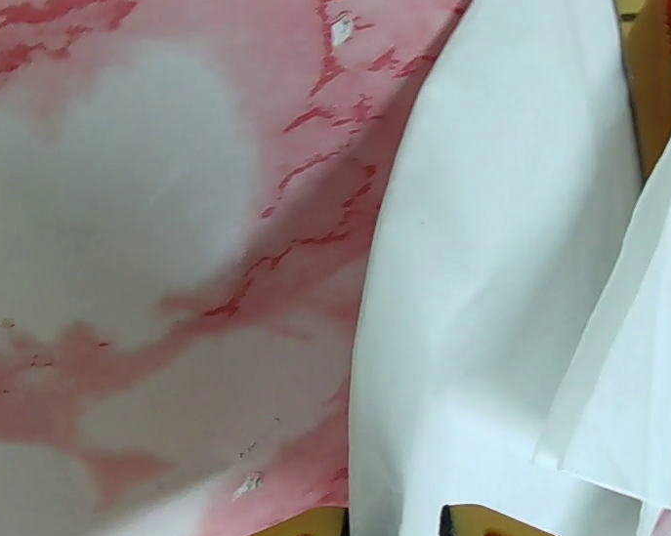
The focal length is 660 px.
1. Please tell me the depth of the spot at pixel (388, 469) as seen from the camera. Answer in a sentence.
Looking through the camera, the spot at pixel (388, 469) is about 11.3 cm away.
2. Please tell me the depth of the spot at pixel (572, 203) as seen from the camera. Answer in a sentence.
Looking through the camera, the spot at pixel (572, 203) is about 13.0 cm away.
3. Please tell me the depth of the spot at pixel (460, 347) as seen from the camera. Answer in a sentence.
Looking through the camera, the spot at pixel (460, 347) is about 12.2 cm away.
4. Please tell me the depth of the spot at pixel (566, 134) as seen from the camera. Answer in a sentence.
Looking through the camera, the spot at pixel (566, 134) is about 12.5 cm away.
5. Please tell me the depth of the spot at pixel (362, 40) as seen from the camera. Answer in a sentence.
Looking through the camera, the spot at pixel (362, 40) is about 9.9 cm away.
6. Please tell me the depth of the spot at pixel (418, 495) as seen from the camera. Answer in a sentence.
Looking through the camera, the spot at pixel (418, 495) is about 12.3 cm away.
